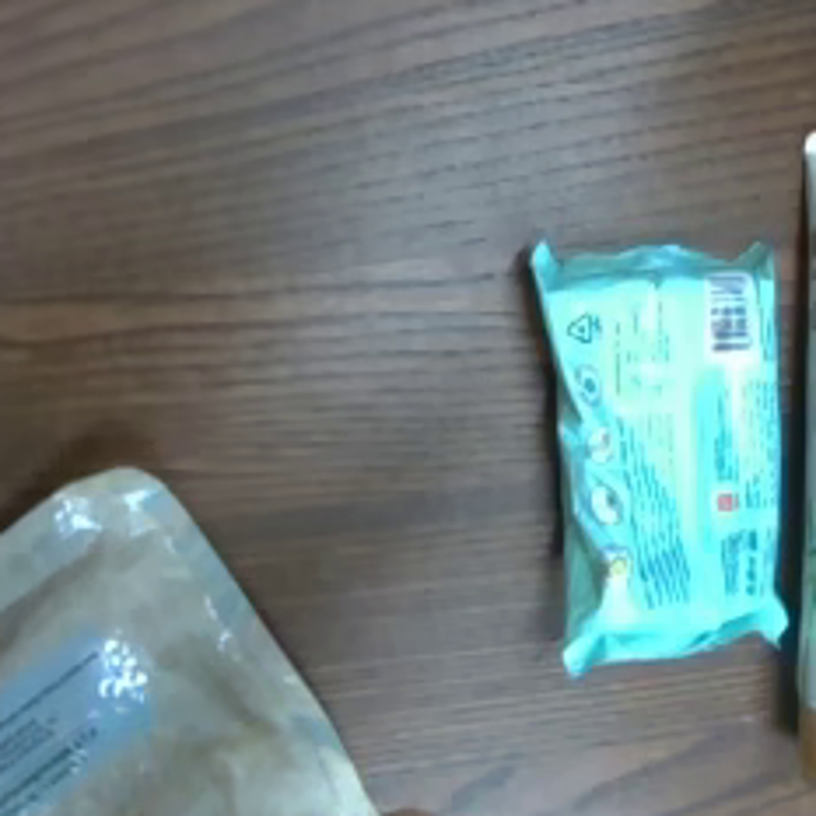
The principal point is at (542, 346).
Determine the vector, in inches, from the camera's origin to the green packet, with components along x right, y down, z forward.
(1.4, -0.4, 13.6)

